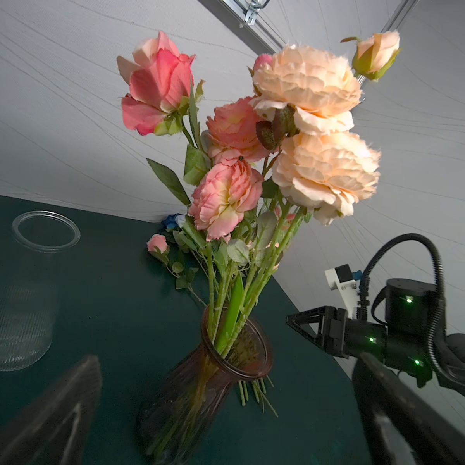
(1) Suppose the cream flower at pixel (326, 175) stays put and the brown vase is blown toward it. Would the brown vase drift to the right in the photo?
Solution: yes
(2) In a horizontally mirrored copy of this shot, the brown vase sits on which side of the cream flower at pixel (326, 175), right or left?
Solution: right
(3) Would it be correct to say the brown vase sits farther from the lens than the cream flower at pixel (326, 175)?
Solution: yes
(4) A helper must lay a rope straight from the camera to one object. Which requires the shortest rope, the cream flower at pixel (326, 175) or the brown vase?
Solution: the cream flower
